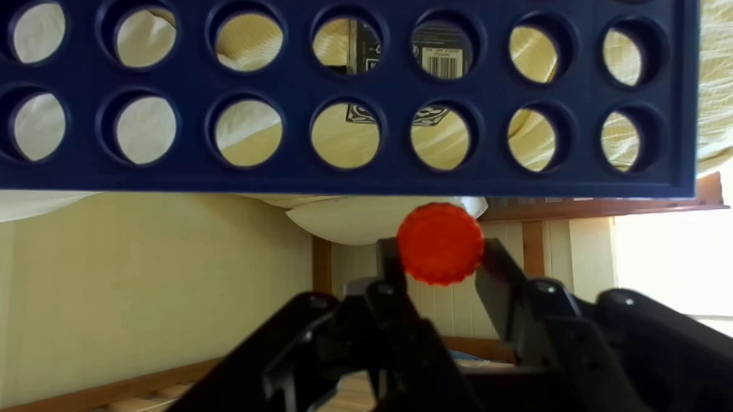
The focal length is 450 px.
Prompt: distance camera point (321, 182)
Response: 6.6 in

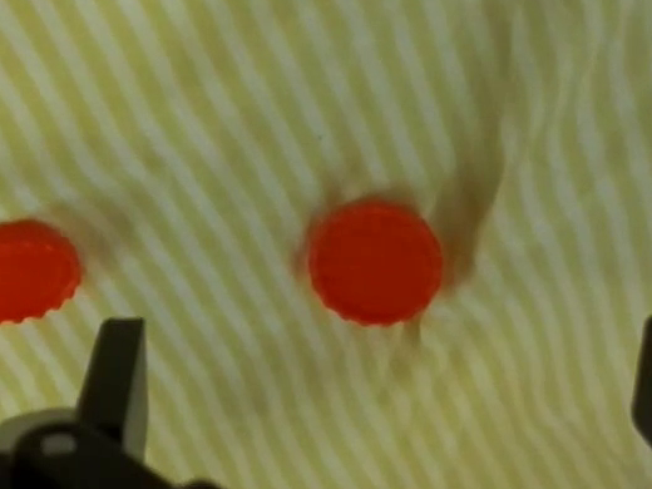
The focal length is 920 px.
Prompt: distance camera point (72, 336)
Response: 8.6 in

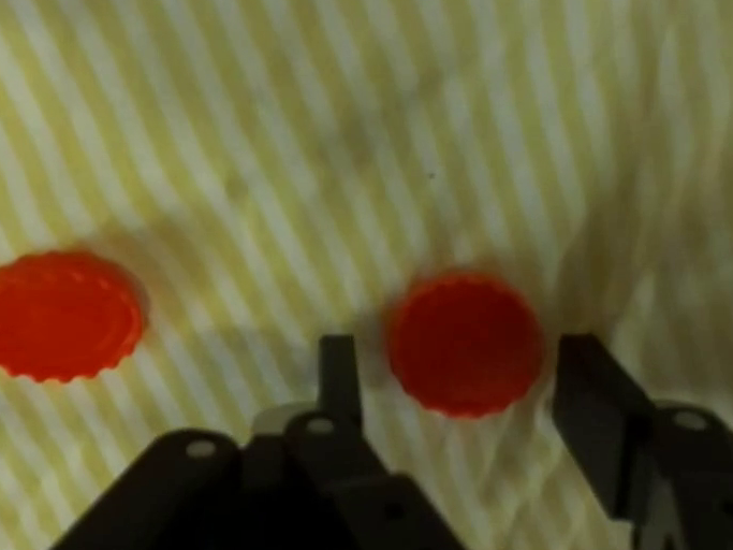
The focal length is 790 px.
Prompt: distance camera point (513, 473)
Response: 6.8 in

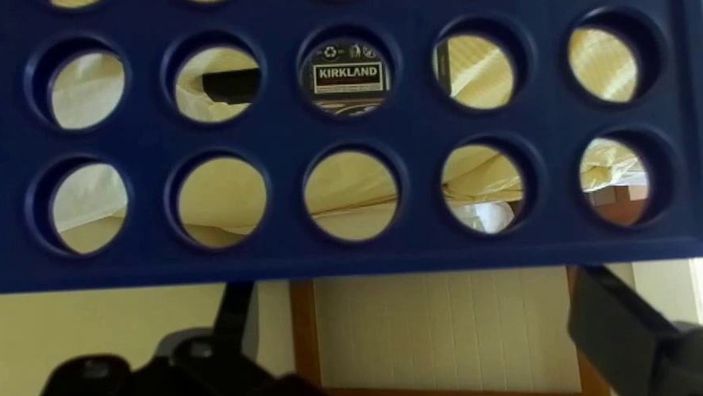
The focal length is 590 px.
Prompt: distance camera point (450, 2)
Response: 6.5 in

